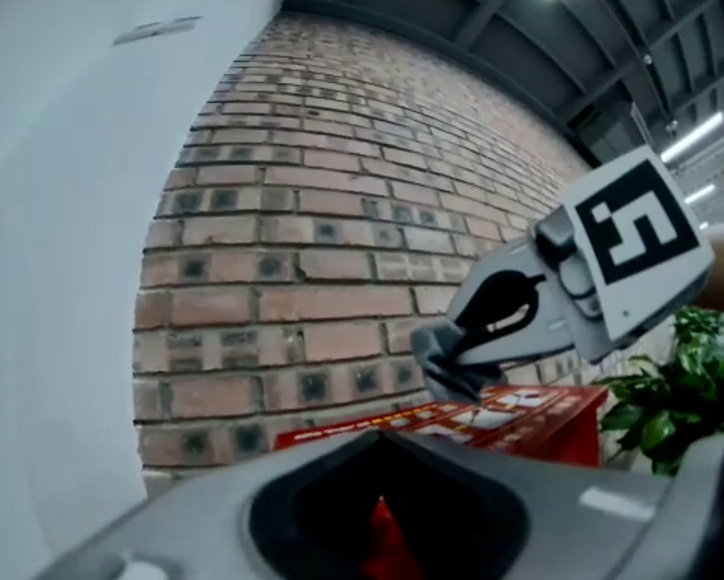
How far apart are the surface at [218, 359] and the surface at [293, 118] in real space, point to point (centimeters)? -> Just about 51.2 centimeters.
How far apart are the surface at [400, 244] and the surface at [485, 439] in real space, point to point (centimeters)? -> Just about 32.8 centimeters.
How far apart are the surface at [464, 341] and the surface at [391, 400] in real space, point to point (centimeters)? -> Just about 18.2 centimeters.
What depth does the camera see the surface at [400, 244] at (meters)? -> Maybe 0.405 meters.
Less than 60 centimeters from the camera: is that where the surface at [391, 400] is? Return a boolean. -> True
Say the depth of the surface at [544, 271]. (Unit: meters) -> Somewhere near 0.135 meters.
